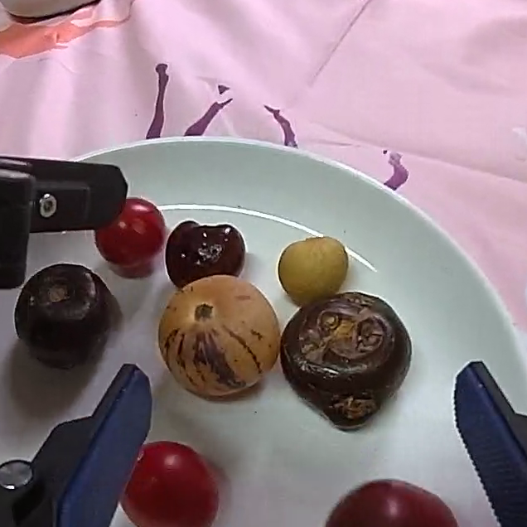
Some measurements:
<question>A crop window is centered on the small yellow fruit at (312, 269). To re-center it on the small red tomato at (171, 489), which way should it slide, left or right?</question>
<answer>Left</answer>
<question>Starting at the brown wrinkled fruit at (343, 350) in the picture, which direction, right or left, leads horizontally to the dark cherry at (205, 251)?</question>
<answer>Left</answer>
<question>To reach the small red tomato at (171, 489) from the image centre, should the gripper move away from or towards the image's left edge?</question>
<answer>Towards</answer>
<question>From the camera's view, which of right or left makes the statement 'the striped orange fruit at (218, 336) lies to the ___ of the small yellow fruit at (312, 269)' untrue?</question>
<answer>Right</answer>
